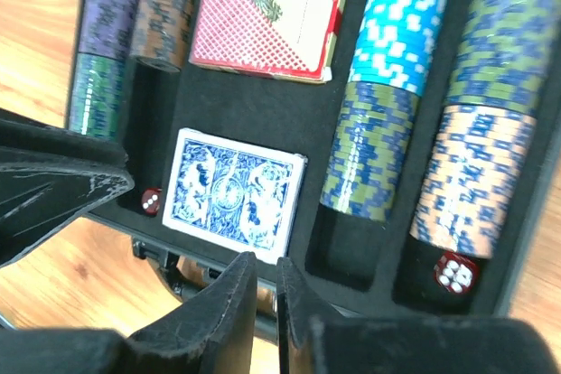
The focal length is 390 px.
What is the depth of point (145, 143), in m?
0.298
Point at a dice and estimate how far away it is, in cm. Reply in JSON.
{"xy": [455, 270], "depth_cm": 20.2}
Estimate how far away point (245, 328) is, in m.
0.115
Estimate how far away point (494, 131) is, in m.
0.171
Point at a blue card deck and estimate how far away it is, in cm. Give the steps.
Position in the image: (235, 180)
Opposite edges: (220, 245), (244, 143)
Size in pixels = √((244 − 220)² + (245 − 143)²) = 105 px
Actual size ≈ 6.5 cm
Depth = focal length × actual size / size in pixels = 390 × 6.5 / 105 = 24.1 cm
